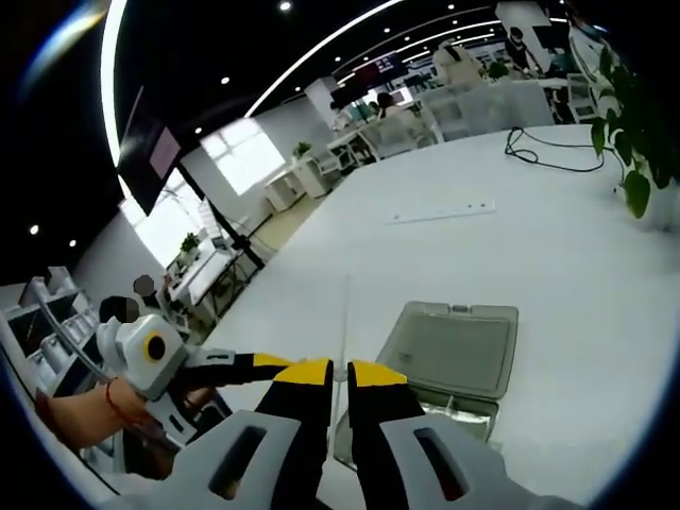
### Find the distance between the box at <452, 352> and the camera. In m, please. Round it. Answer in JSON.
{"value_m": 0.23}

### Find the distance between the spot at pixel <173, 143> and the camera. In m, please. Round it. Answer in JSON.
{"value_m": 0.49}

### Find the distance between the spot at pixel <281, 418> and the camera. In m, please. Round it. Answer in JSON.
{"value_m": 0.06}

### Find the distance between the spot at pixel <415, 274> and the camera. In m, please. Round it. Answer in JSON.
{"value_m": 0.39}

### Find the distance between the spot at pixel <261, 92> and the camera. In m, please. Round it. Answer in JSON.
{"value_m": 4.04}

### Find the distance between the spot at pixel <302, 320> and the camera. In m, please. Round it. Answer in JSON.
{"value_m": 0.46}

